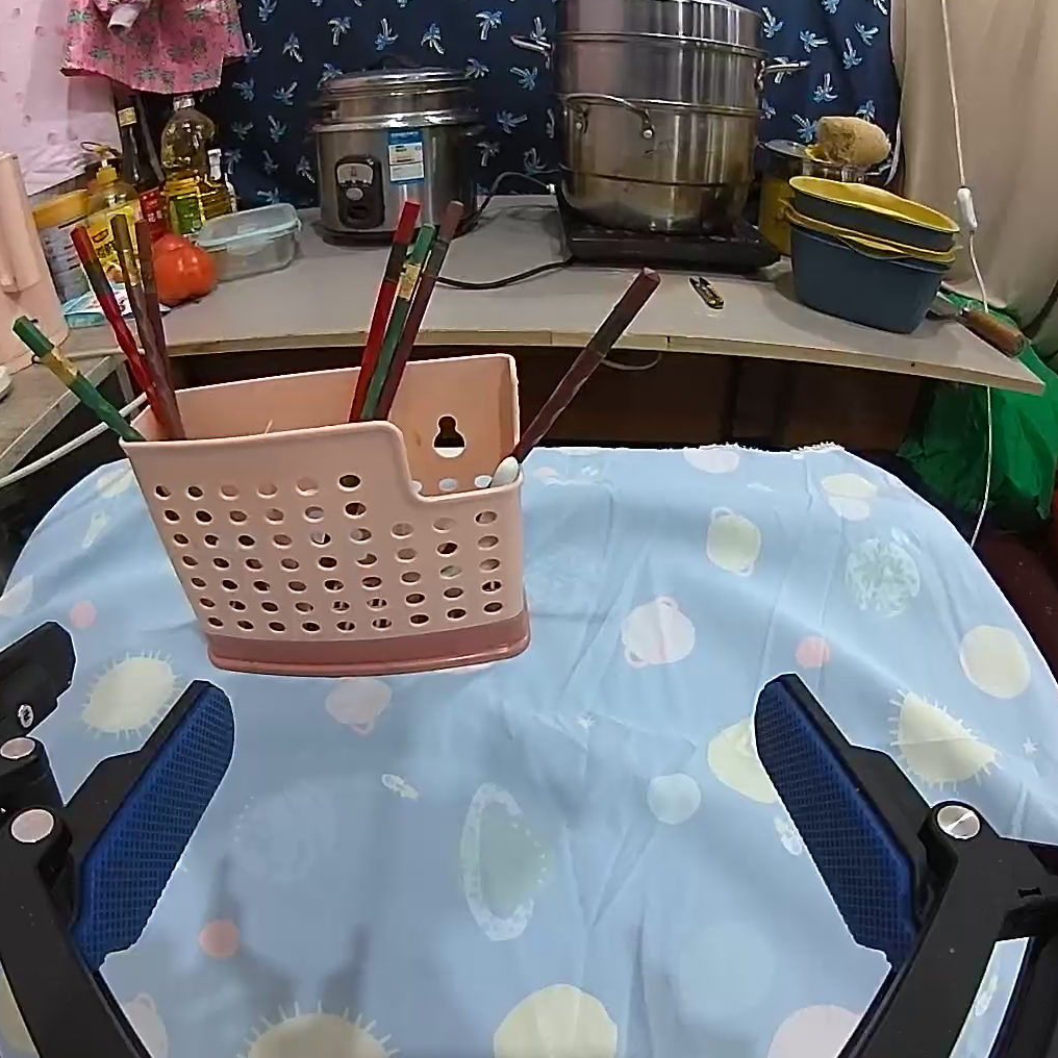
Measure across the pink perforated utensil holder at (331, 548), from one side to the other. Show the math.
Actual size ≈ 16.0 cm
Edges: (316, 372), (347, 675)
Size in the image = √((347 − 316)² + (675 − 372)²) = 305 px
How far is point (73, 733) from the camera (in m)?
0.29
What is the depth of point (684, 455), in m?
0.50
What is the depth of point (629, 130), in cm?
65.9
